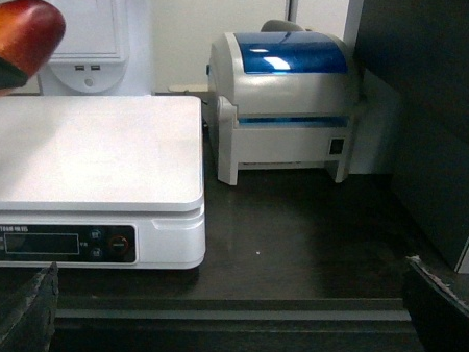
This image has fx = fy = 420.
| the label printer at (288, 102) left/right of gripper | right |
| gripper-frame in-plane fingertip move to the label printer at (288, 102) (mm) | right: 108 and down: 98 |
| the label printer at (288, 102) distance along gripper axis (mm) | 413 |
